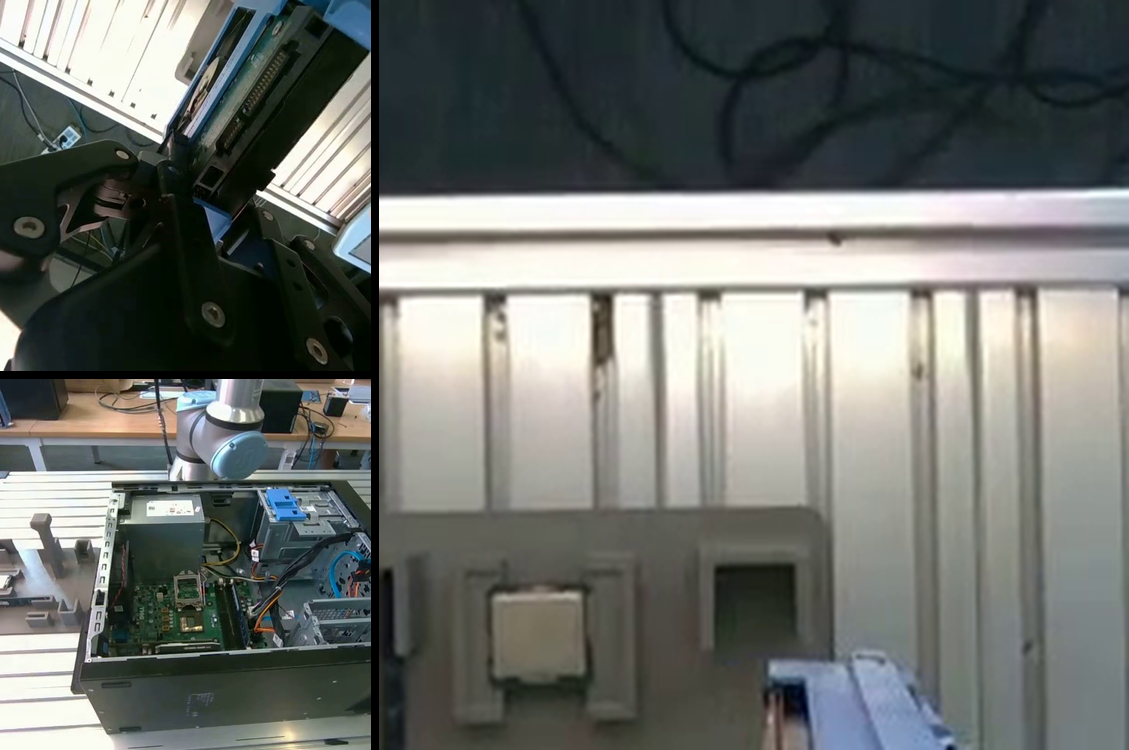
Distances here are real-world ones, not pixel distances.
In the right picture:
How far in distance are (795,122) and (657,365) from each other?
90.0cm

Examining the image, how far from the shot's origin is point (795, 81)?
1.409 m

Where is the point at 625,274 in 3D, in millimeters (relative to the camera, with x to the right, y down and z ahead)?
(-48, -37, 544)

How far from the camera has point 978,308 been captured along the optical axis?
548 mm

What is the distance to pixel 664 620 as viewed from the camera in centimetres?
52.7

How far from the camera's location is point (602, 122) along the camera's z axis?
1401 millimetres

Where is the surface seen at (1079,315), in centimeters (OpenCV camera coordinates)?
(12.4, -2.3, 54.8)

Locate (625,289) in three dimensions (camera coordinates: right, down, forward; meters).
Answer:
(-0.048, -0.031, 0.543)

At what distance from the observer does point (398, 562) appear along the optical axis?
20.03 inches

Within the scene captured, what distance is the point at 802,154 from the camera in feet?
4.609

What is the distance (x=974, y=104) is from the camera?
141.3cm

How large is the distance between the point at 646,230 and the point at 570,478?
97 millimetres

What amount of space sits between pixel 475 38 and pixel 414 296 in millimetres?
919

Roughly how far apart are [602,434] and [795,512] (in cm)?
7.7

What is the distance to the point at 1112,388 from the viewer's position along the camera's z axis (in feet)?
1.793

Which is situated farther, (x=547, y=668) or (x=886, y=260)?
(x=886, y=260)

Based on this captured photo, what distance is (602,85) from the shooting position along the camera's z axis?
55.25 inches

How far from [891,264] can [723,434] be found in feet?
0.296
